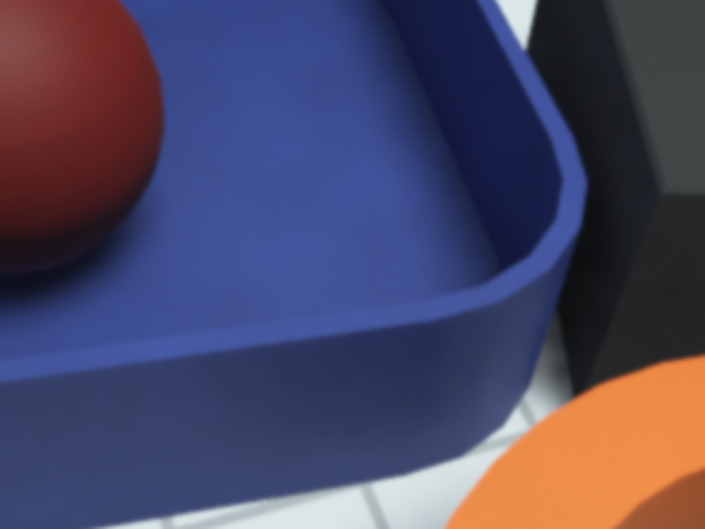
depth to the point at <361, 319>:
143 mm
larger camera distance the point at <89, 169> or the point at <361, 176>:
the point at <361, 176>
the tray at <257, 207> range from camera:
211 mm
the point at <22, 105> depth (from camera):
159 mm
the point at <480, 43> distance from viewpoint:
200 mm
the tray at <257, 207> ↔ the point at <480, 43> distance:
53 mm
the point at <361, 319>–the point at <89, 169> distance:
54 mm
